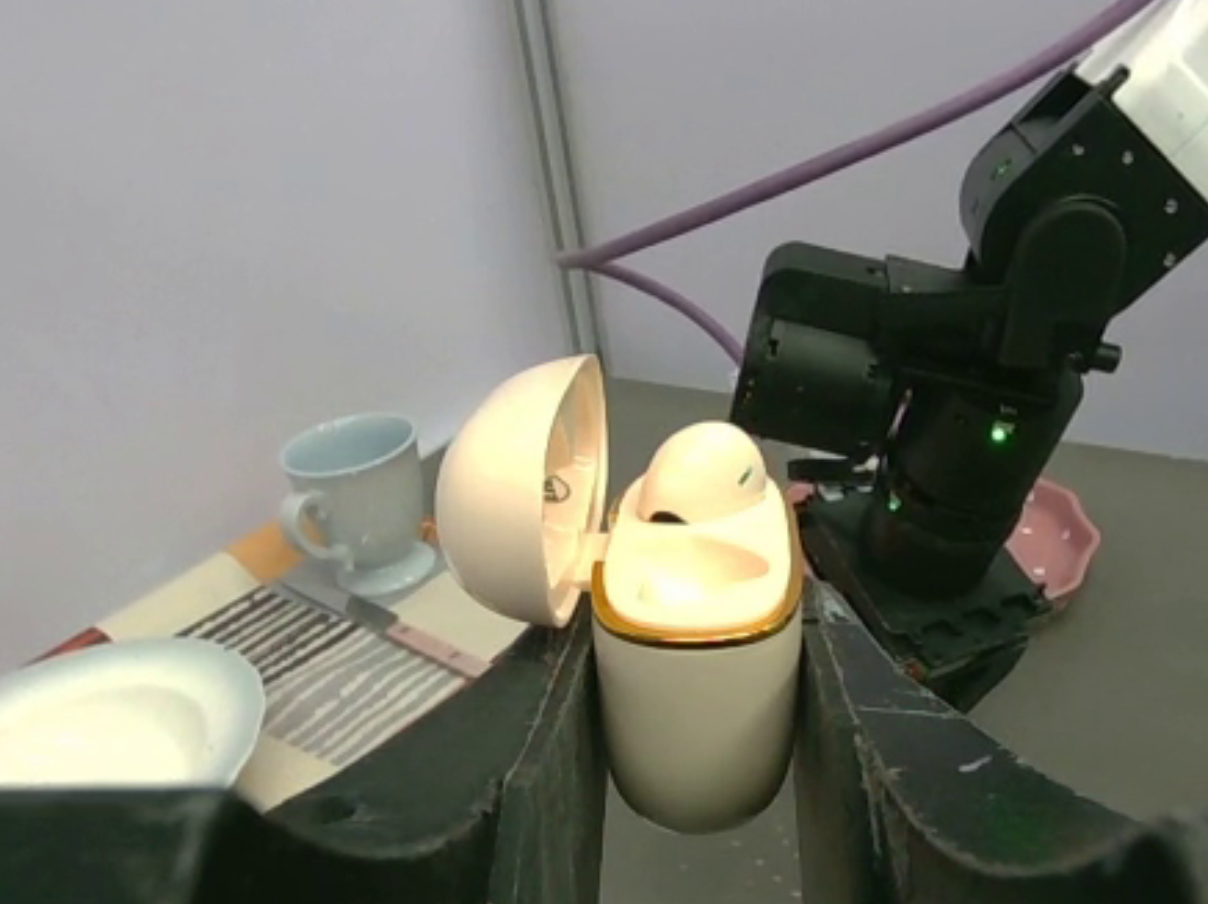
- Tell me: the white earbud or the charging case, which is nearer the camera?
A) the white earbud B) the charging case
- B
